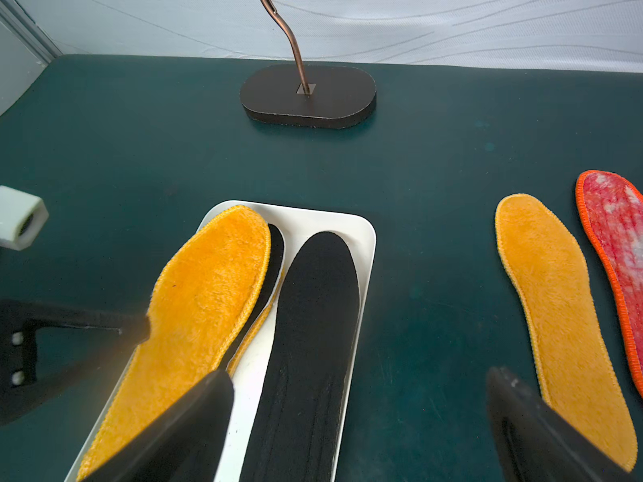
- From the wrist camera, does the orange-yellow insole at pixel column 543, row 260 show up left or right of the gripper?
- Right
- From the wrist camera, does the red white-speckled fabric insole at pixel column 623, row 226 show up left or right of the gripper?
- Right
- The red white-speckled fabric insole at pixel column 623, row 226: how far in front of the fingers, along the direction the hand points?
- 20.7 cm
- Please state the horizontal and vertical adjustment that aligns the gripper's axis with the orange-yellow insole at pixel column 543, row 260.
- 19.7 cm to the right, then 5.8 cm down
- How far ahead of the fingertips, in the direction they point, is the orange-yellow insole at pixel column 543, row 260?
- 18.1 cm
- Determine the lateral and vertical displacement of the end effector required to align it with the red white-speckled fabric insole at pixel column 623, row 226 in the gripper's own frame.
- 29.3 cm to the right, then 3.4 cm down
